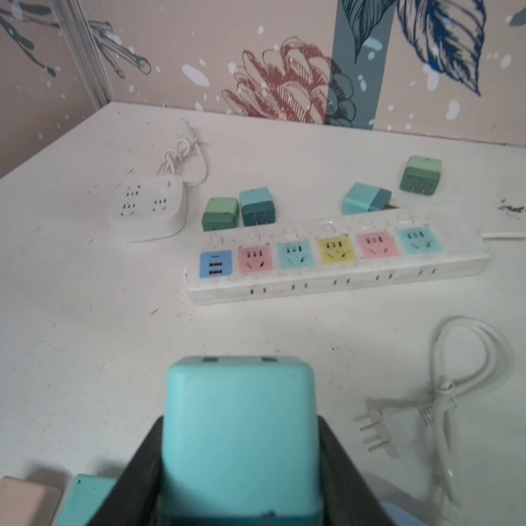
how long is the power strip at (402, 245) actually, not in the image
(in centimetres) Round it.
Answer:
30
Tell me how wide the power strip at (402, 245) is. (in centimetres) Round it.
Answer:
8
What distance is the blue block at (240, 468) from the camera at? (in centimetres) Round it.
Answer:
7
